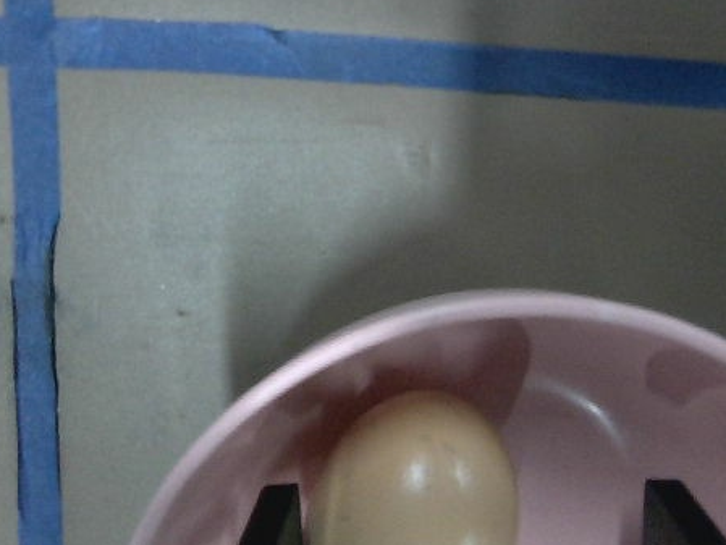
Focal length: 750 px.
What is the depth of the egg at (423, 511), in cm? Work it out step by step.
Actual span ~ 4.1 cm
Opposite edges: (309, 511), (516, 511)
Span in pixels = 516 - 309 = 207 px
Distance = focal length * actual span / span in pixels = 750 * 4.1 / 207 = 14.9 cm
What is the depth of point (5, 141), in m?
0.158
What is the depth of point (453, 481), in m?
0.141
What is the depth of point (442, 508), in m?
0.140
